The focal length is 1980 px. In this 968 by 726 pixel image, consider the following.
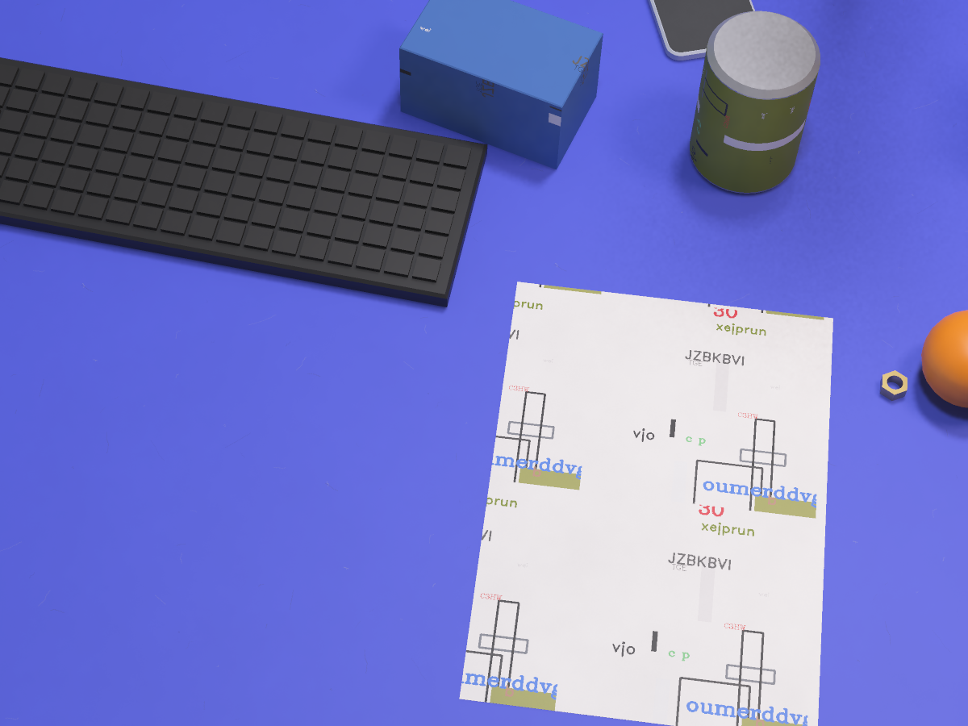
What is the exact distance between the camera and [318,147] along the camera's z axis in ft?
4.420

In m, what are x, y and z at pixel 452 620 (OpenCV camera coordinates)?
(-0.019, 0.155, 1.185)

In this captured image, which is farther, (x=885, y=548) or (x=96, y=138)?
(x=96, y=138)

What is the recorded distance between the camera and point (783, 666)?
1.174m

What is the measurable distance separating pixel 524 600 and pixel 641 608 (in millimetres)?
71

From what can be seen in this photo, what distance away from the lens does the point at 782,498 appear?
123.3 cm

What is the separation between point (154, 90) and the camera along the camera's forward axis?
1.374 metres

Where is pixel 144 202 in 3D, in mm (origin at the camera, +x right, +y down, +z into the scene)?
(-227, -107, 1321)

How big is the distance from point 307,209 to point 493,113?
142mm

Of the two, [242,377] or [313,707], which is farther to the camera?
[242,377]

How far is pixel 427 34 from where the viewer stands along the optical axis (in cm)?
133.4

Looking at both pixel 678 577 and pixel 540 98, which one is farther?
pixel 540 98

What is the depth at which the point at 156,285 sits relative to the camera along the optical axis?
1.306m

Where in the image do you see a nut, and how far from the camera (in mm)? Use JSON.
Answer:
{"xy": [894, 379], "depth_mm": 1276}

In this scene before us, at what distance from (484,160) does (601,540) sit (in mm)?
295

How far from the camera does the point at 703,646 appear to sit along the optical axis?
3.871 feet

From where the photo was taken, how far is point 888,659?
3.866 feet

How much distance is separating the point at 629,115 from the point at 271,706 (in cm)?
49.7
